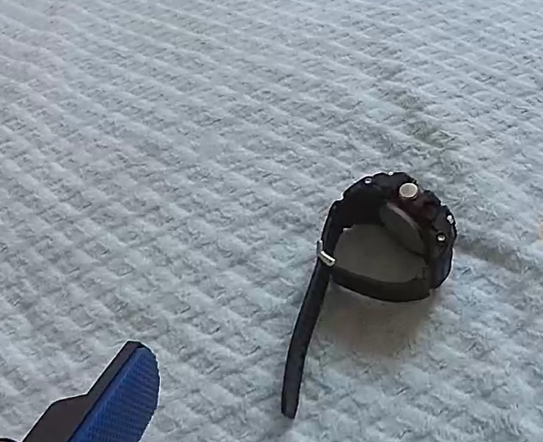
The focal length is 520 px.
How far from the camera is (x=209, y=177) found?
322 millimetres

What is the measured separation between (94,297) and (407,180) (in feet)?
0.616

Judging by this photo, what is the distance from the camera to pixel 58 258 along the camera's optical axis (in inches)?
12.06

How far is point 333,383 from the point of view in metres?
0.252

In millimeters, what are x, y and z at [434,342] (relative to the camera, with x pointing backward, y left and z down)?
(-254, -82, 63)

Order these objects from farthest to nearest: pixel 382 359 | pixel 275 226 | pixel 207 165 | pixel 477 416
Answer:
1. pixel 207 165
2. pixel 275 226
3. pixel 382 359
4. pixel 477 416

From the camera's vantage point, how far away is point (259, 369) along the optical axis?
258 millimetres

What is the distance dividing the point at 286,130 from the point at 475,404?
0.666ft

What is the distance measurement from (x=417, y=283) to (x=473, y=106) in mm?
148

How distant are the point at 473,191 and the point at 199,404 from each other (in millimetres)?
196

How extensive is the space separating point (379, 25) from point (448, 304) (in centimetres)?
22.6

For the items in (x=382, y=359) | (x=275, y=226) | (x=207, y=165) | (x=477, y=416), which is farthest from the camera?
(x=207, y=165)

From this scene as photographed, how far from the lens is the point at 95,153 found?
13.49 inches

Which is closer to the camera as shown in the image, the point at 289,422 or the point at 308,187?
the point at 289,422

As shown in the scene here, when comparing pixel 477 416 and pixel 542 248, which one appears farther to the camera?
pixel 542 248

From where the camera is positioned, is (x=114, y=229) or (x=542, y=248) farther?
(x=114, y=229)

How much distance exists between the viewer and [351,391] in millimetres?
248

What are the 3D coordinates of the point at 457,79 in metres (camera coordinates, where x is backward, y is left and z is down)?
(-0.341, -0.129, -0.100)

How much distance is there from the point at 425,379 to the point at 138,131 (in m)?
0.242

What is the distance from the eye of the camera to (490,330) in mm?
251

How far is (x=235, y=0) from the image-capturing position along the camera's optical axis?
0.411m

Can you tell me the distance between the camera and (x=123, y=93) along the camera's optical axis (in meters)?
0.369

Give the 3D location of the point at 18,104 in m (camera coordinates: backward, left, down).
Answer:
(-0.379, 0.208, -0.090)
